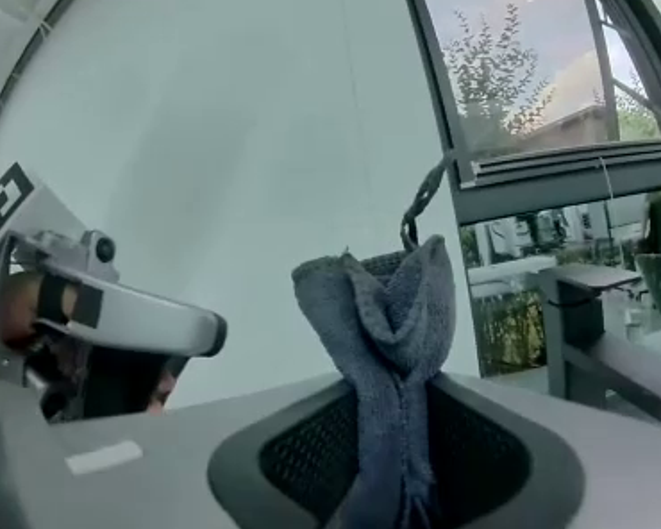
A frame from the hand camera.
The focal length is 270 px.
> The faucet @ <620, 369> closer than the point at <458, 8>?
yes
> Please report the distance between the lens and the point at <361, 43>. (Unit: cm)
approx. 30.4 centimeters
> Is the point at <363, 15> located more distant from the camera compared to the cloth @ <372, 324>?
yes
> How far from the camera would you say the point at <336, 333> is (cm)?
approx. 9.5 centimeters
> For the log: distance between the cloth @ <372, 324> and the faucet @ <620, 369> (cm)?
approx. 17.3 centimeters
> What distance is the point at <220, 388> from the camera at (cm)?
approx. 39.0 centimeters
